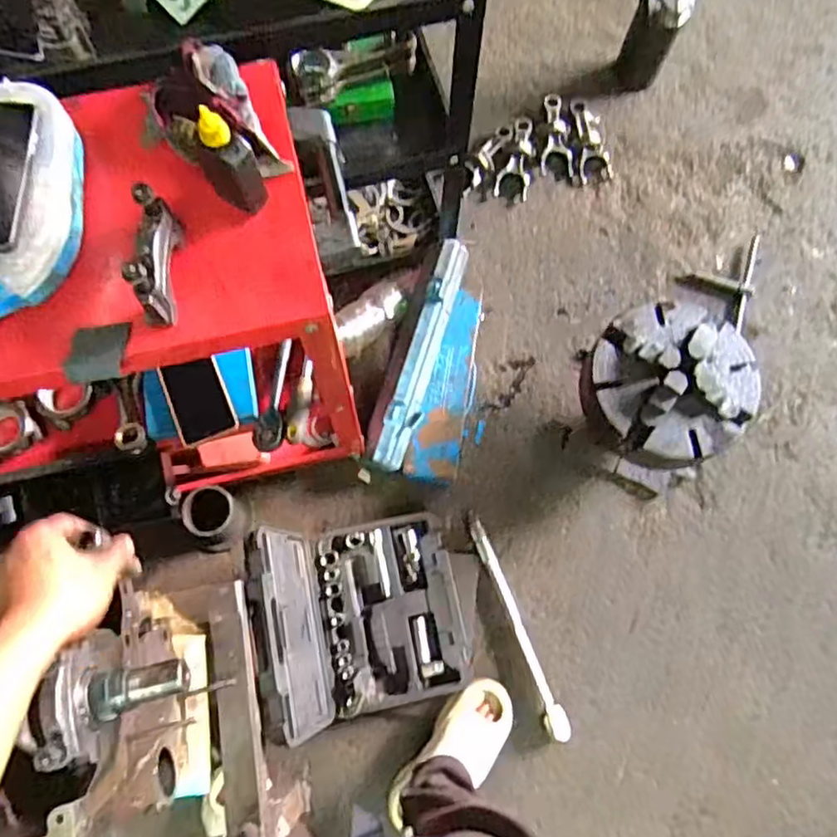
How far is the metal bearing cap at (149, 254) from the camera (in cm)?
65.7
